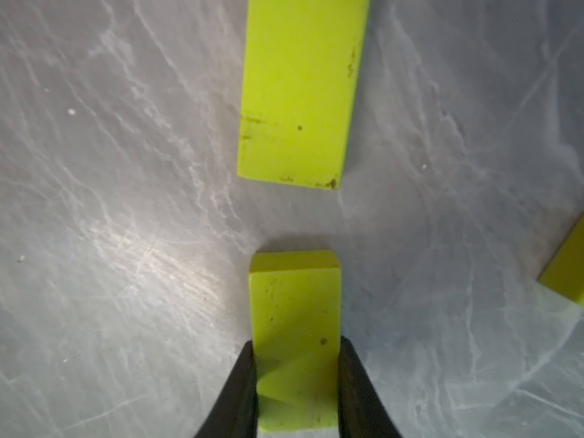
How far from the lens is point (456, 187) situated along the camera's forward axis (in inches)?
3.40

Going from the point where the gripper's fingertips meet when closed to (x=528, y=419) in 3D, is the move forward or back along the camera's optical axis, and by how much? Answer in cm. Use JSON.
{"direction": "forward", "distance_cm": 1.8}

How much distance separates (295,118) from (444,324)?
0.097 m

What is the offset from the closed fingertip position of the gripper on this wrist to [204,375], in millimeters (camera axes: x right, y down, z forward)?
(-40, 11, 8)

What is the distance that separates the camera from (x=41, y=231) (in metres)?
0.088

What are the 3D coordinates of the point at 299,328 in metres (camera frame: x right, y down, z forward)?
(0.003, 0.034, 0.082)

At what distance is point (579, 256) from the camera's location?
86 millimetres

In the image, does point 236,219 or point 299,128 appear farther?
point 236,219

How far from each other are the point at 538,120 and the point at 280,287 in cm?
10.4

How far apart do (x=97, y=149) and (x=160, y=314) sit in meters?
0.059

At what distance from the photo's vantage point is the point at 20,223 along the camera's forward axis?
3.43 inches

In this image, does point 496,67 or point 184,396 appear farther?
point 184,396

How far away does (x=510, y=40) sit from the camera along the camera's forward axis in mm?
76

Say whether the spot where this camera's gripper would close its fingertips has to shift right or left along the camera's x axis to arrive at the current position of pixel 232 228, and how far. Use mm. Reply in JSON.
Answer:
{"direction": "left", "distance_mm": 25}

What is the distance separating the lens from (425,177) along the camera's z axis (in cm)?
8.5

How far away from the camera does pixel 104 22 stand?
2.88 inches

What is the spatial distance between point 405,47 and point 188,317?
11.7 cm

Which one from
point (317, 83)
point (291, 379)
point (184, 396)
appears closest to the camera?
point (317, 83)

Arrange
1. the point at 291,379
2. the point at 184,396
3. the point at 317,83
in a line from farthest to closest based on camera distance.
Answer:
the point at 184,396
the point at 291,379
the point at 317,83

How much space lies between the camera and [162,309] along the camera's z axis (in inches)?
3.78

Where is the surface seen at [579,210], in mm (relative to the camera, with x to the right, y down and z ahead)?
(109, -3, 89)

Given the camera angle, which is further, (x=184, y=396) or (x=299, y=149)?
(x=184, y=396)

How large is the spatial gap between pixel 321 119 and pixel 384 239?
4.8 centimetres

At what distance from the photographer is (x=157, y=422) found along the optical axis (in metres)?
0.110

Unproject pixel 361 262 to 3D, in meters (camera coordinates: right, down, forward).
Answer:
(0.026, 0.015, 0.093)

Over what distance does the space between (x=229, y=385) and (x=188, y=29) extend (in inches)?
3.91

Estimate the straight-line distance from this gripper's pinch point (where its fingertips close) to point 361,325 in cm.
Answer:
2.6
